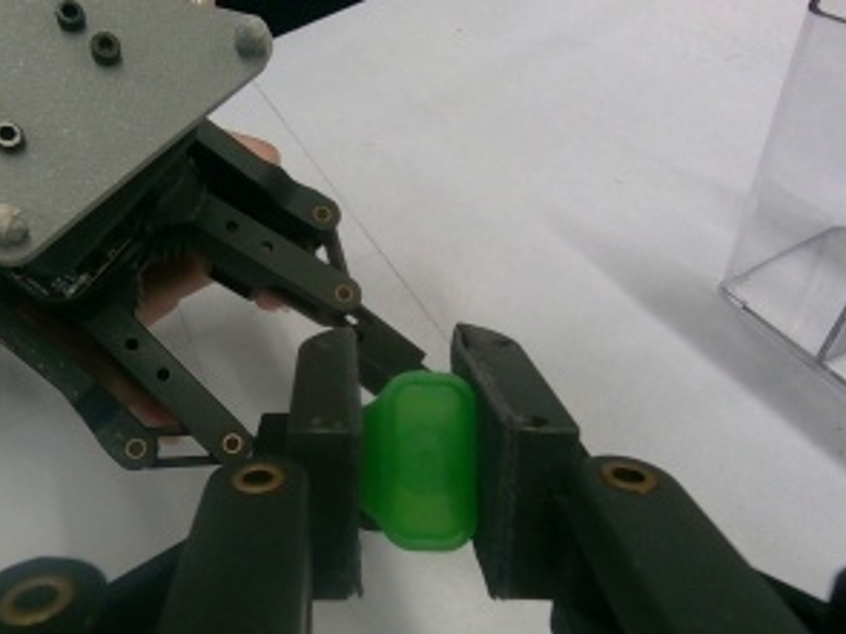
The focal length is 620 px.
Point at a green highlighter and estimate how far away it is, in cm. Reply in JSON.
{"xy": [420, 420], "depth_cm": 8.9}
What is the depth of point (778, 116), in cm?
17.3
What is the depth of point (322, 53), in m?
0.407
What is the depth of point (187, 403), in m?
0.147
